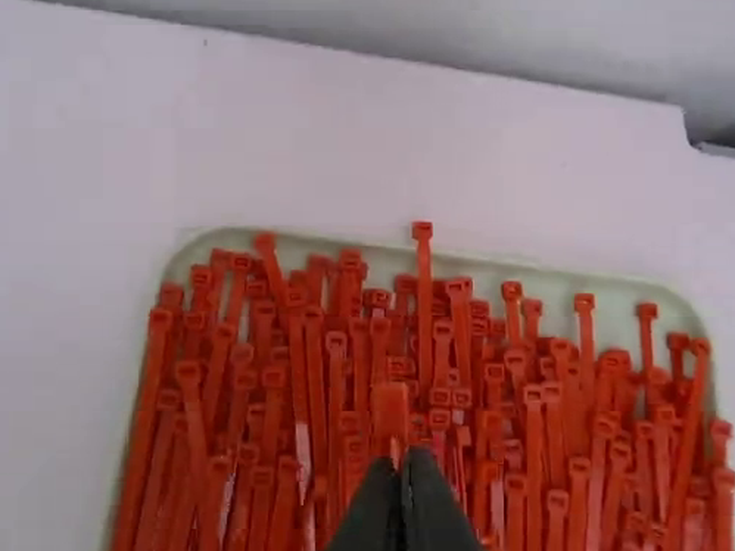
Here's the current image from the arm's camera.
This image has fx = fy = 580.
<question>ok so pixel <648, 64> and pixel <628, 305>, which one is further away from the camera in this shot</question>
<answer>Ranking pixel <648, 64> and pixel <628, 305> by depth, the farther comes out as pixel <648, 64>.</answer>
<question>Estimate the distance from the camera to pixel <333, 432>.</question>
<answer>The camera sees pixel <333, 432> at a depth of 23.6 centimetres.</answer>
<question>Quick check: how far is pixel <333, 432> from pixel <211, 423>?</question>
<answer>The distance separating pixel <333, 432> and pixel <211, 423> is roughly 4.9 centimetres.</answer>
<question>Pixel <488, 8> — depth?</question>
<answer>From the viewpoint of this photo, pixel <488, 8> is 30.9 centimetres away.</answer>
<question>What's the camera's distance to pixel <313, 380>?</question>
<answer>Pixel <313, 380> has a depth from the camera of 24.1 centimetres.</answer>
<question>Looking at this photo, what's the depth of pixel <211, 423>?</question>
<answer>The camera sees pixel <211, 423> at a depth of 23.2 centimetres.</answer>
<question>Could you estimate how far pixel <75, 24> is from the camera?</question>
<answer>The depth at pixel <75, 24> is 30.3 centimetres.</answer>
